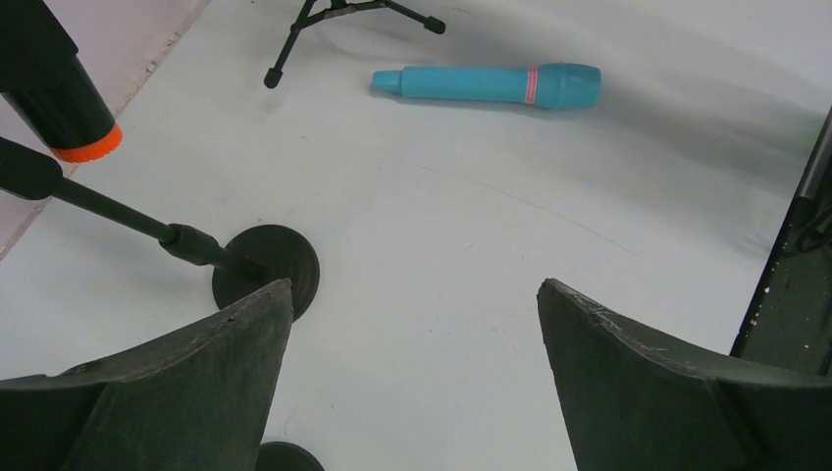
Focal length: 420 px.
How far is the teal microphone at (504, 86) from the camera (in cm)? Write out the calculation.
True size ≈ 23.5 cm
Opposite edges: (372, 86), (599, 86)
Size in pixels = 599 - 372 = 227 px
Distance from the camera = focal length · true size / size in pixels = 420 · 23.5 / 227 = 43.5 cm
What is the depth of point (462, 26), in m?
0.49
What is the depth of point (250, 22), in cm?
53.5
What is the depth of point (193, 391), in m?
0.08
